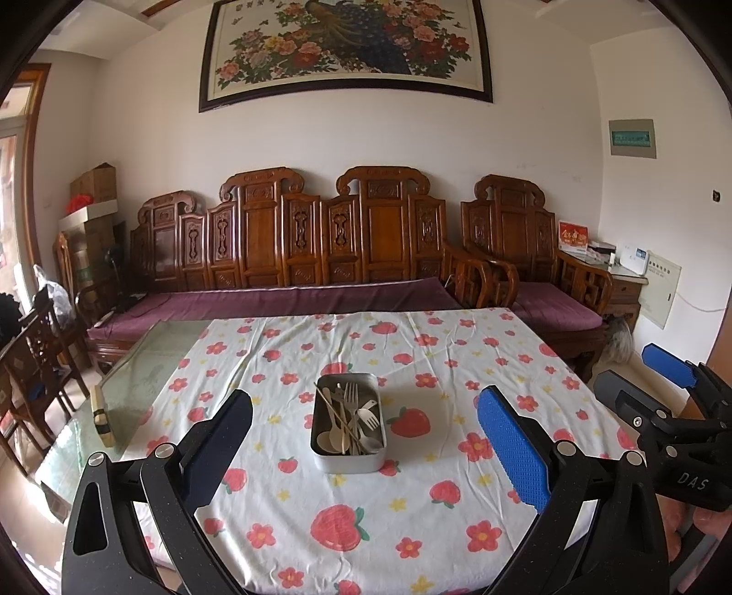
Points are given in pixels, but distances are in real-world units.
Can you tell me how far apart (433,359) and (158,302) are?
154.9 cm

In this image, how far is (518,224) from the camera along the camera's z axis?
1.50 meters

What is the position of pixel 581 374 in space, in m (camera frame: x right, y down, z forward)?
(1.211, 0.353, 1.211)

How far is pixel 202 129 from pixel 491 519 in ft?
6.87

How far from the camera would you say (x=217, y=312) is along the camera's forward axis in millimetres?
1214

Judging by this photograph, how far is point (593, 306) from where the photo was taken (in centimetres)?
117.5

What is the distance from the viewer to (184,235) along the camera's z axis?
4.761ft

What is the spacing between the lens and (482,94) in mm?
1217

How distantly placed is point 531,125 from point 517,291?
125.4 centimetres

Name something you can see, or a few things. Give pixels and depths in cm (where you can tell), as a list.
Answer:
- metal fork (351, 397): 54.3 cm
- small block (102, 414)
- grey metal tin (349, 458): 38.7 cm
- flowered cloth (412, 517): 32.9 cm

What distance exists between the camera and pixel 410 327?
0.86 m

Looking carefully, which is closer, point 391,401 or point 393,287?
point 391,401

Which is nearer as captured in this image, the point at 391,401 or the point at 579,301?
the point at 391,401

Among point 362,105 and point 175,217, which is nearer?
point 362,105

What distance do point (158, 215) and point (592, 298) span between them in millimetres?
2691

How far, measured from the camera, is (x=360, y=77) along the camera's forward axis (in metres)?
1.19

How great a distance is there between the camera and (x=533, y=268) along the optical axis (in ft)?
5.07

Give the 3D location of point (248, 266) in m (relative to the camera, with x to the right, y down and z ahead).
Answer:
(-0.674, -0.258, 1.509)
